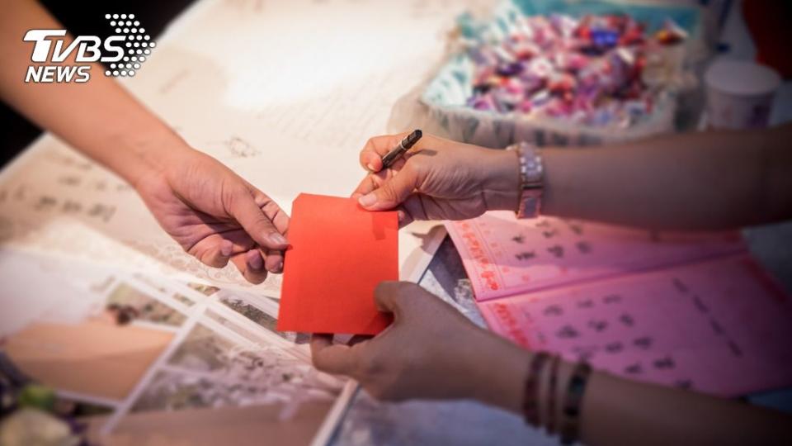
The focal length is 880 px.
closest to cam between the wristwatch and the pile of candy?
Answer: the wristwatch
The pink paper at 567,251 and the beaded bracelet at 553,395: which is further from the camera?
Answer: the pink paper
